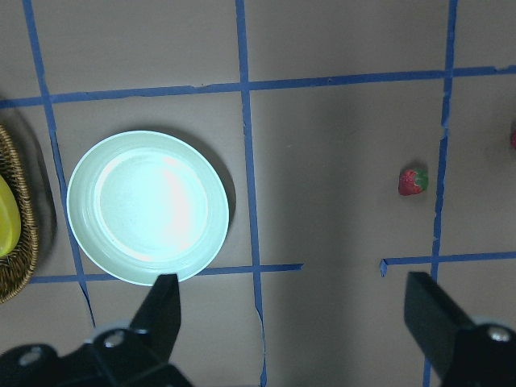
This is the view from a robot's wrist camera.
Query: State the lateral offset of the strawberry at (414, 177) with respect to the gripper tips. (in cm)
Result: Compared with the fingertips, the strawberry at (414, 177) sits off to the side by 15.9 cm to the right.
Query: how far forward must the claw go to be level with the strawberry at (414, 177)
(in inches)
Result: Along the gripper's pointing direction, the strawberry at (414, 177) lies ahead of the fingertips by 11.6 in.
